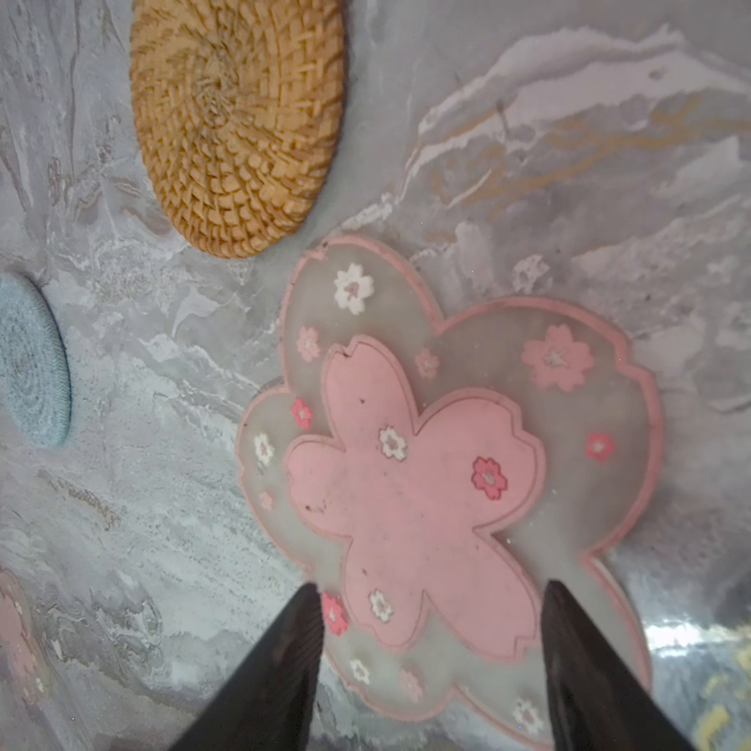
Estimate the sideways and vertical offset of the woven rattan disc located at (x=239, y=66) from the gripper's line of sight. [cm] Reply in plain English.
Aligning the claw with the woven rattan disc located at (x=239, y=66) in the gripper's frame takes 5.7 centimetres to the left and 10.7 centimetres up.

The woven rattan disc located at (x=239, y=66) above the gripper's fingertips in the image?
Yes.

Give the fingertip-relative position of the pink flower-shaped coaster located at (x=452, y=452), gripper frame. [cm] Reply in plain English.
For the jaws to reach the pink flower-shaped coaster located at (x=452, y=452), they need to travel 0.8 centimetres to the right, 1.4 centimetres up and 3.5 centimetres forward.

